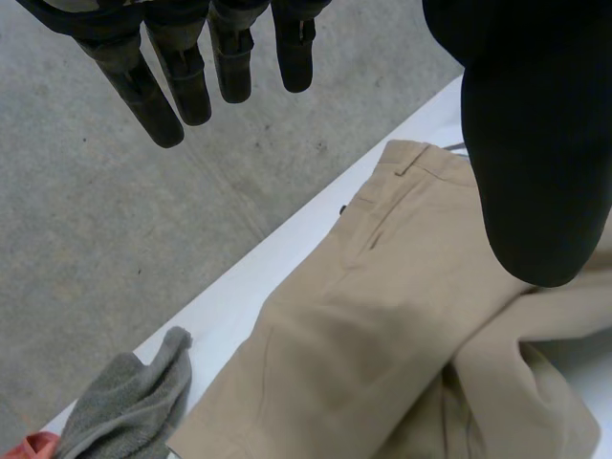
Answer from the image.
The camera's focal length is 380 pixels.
true distance the spot at x=48, y=69 to the spot at x=245, y=147: 33 cm.
range delta the spot at x=393, y=15 minus the spot at x=245, y=147: 11 cm.
nearer of the spot at x=397, y=46 and the spot at x=48, y=69: The spot at x=48, y=69.
the spot at x=457, y=81 vs the spot at x=153, y=158 depth delta: 25 cm.
sensor-to-spot at x=55, y=193 distance: 60 cm.
3D dist the spot at x=55, y=193 to the spot at x=153, y=158: 16 cm.
direct distance the spot at x=457, y=81–the spot at x=393, y=15: 22 cm.
